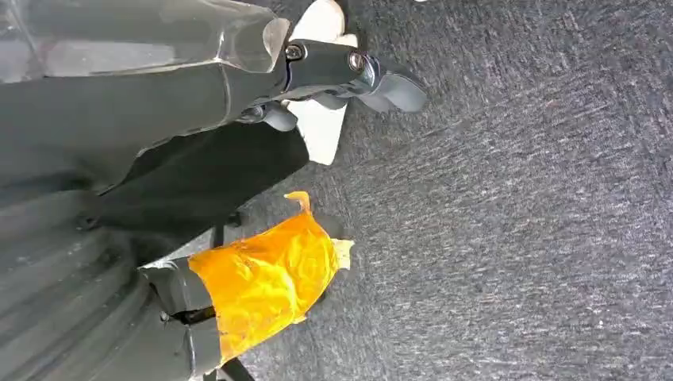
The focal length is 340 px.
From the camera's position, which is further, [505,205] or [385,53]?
[385,53]

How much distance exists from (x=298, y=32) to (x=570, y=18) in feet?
1.589

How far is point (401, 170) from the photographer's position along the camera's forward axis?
0.679 meters

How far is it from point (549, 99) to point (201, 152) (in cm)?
55.7

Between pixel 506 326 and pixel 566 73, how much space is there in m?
0.417

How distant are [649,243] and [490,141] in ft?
0.846

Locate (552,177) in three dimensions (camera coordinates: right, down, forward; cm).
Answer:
(32.9, -2.3, 52.6)

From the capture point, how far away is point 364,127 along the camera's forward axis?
28.57 inches

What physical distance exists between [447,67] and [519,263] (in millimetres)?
365

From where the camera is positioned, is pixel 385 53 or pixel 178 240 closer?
pixel 178 240

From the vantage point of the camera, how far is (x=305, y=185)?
82.9 centimetres

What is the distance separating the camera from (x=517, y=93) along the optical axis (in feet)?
1.811

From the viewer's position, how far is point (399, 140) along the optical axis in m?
0.680

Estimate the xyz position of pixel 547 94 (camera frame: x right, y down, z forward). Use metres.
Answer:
(0.322, -0.153, 0.528)

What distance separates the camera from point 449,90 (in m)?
0.618

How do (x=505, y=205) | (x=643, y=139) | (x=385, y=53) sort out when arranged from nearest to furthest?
1. (x=643, y=139)
2. (x=505, y=205)
3. (x=385, y=53)

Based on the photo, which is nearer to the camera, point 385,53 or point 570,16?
point 570,16

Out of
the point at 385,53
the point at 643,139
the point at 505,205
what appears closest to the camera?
the point at 643,139

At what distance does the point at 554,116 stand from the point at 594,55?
9.6 cm

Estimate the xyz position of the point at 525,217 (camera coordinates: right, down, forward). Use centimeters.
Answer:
(30.0, 4.1, 55.1)

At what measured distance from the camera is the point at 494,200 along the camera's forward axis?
578 mm

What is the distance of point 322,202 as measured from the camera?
0.799 meters

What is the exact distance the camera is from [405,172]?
2.213ft
